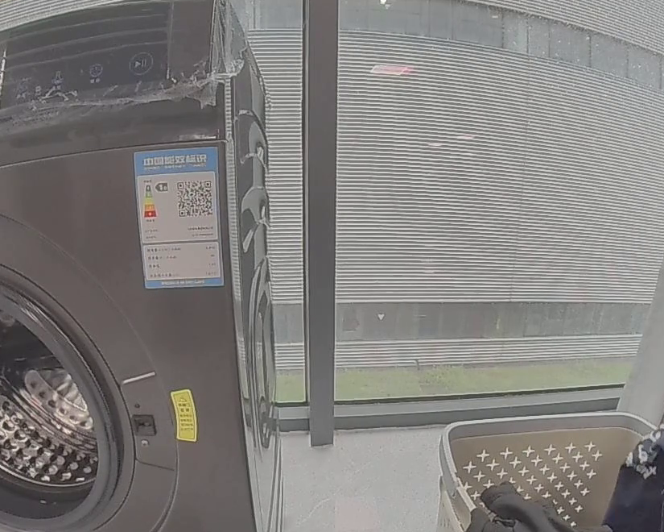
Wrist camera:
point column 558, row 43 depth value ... 105 cm
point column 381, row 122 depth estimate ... 108 cm
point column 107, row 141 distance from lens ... 31 cm
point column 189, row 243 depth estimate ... 33 cm
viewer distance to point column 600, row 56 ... 106 cm
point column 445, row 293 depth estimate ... 119 cm
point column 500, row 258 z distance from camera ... 118 cm
